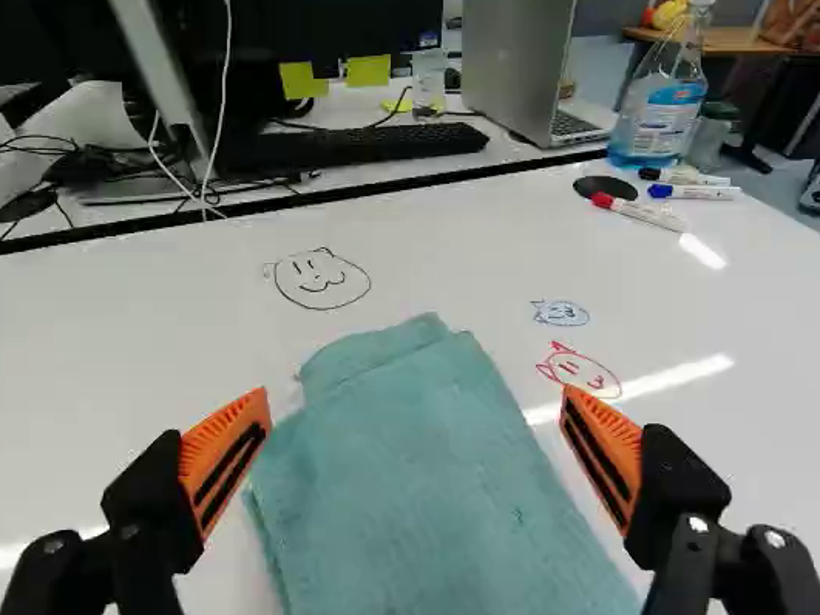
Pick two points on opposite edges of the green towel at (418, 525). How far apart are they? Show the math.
Actual span ~ 18.4 cm
Endpoints: (272, 574), (560, 478)
Span in the image = sqrt((560 - 272)**2 + (574 - 478)**2) = 304 px
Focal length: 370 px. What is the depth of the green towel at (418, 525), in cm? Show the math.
Distance = focal length * actual span / span in the image = 370 * 18.4 / 304 = 22.4 cm
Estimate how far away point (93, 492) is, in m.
0.238
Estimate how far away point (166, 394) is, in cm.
29.5
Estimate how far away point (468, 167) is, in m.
0.603
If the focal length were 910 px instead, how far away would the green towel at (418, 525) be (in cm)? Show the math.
Distance = focal length * actual span / span in the image = 910 * 18.4 / 304 = 55.1 cm
